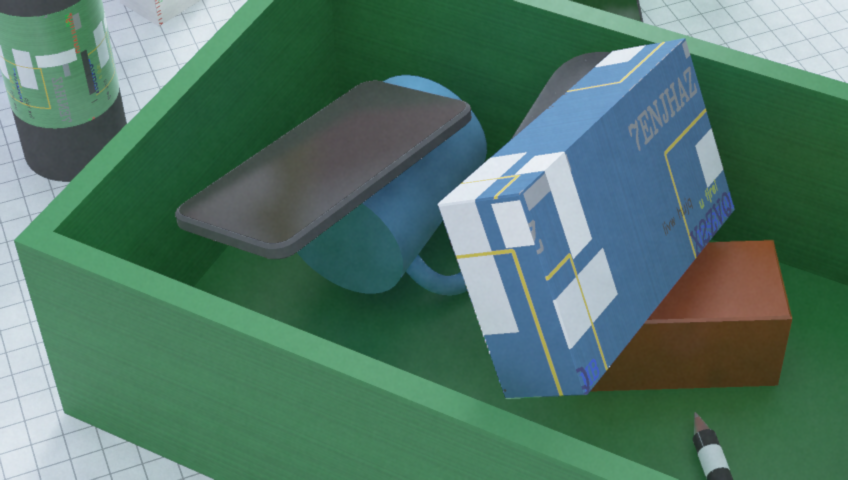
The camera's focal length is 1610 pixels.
Q: How much distance separates the camera from the phone seen at (322, 169), in cm? A rough figure will do.
A: The camera is 74 cm from the phone seen at (322, 169).
Q: Give the depth of the box seen at (589, 220) relative to the camera. Use cm. A rough figure will do.
A: The depth is 65 cm.
Q: Please determine how far apart the box seen at (589, 220) and the phone seen at (322, 169) are. Use cm. A rough figure will do.
A: Straight line: 15 cm.
Q: I'm wondering how far the spot at (301, 340) is from the spot at (517, 460). Use cm. A rough figure will do.
A: The distance is about 10 cm.
Q: More than 100 cm between the camera and the spot at (464, 173)? Reply YES or NO.
A: NO
